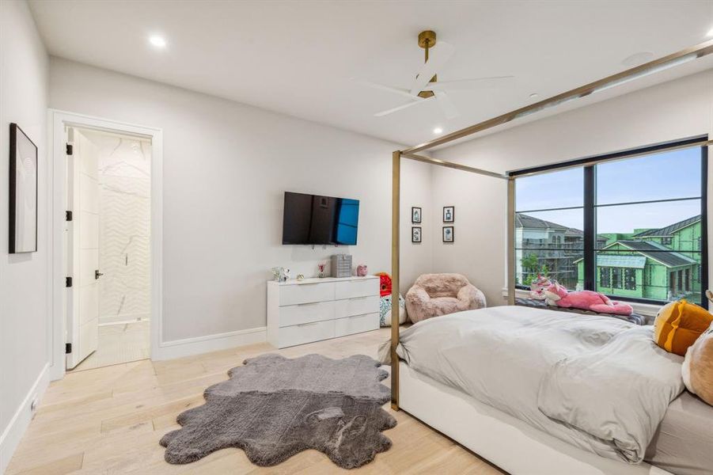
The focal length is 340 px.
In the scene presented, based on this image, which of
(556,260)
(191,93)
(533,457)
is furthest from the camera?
(556,260)

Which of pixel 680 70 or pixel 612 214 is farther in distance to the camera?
pixel 612 214

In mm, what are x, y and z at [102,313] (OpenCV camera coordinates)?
(-3836, 1141, 5082)

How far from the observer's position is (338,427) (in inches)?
83.8

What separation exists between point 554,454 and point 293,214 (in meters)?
3.35

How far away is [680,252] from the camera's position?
341 centimetres

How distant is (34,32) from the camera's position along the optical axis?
2.41m

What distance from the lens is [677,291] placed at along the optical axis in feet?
11.2

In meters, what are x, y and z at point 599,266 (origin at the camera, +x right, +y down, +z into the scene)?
(2.85, 0.34, 3.95)

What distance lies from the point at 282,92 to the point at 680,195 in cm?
422

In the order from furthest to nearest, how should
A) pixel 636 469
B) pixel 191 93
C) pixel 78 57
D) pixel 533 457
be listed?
pixel 191 93 → pixel 78 57 → pixel 533 457 → pixel 636 469

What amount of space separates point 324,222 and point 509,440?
3.20 metres

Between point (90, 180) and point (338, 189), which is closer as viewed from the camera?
point (90, 180)

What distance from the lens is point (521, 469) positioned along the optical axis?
162cm

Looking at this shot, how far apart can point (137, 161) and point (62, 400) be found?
403 centimetres

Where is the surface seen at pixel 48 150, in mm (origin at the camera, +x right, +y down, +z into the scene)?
(-2585, -734, 2826)

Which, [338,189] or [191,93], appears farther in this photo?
[338,189]

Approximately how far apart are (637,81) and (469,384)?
3369 mm

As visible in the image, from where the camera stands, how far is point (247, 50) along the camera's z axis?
9.13 ft

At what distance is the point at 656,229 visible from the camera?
3.58 m

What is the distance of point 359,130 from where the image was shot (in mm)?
4754

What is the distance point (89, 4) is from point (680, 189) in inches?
211

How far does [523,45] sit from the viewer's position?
8.86ft
